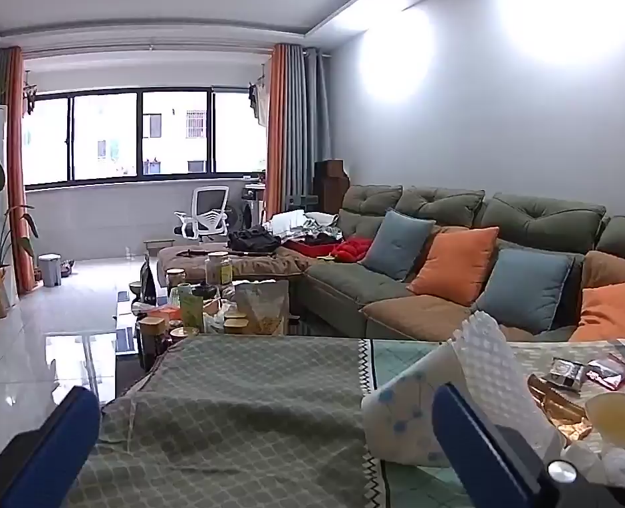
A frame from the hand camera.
Q1. From the camera, how far is point (529, 318)?
A1. around 1.46 m

Q2. From the camera, how far is point (46, 221)?
A2. around 4.07 m

Q3. From the camera, how far is point (302, 256)?
A3. around 2.73 m

